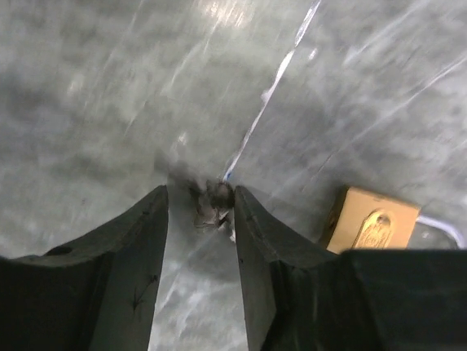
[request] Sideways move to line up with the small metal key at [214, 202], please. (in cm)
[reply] Around 0.7 centimetres right.
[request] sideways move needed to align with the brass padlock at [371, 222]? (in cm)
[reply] My estimate is 7.3 centimetres right.
